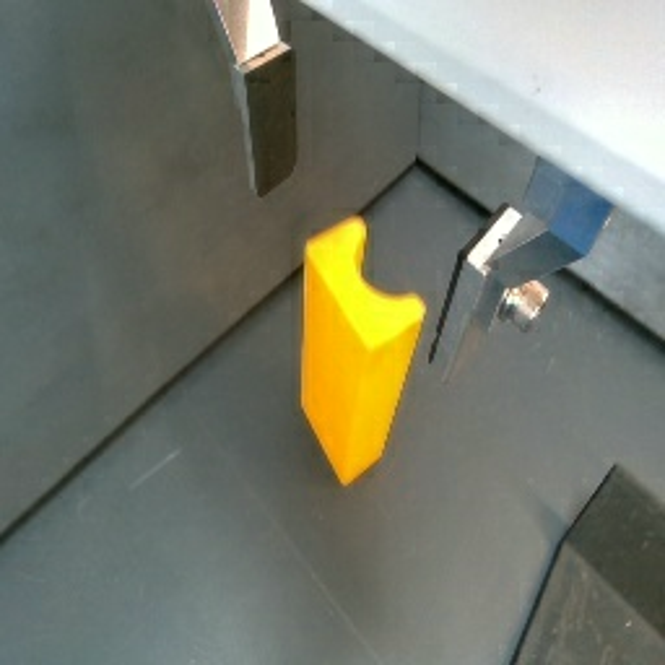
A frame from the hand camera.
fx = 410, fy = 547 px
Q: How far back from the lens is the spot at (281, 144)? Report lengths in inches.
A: Around 5.5 inches.
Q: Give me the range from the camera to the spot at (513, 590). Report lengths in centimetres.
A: 20.9 centimetres or so.
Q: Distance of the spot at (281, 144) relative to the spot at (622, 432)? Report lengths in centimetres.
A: About 25.3 centimetres, straight-line.
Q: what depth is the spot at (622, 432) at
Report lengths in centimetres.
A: Roughly 25.5 centimetres from the viewpoint.
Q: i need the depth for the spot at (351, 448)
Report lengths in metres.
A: Around 0.201 metres.
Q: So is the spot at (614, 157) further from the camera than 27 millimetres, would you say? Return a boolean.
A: True
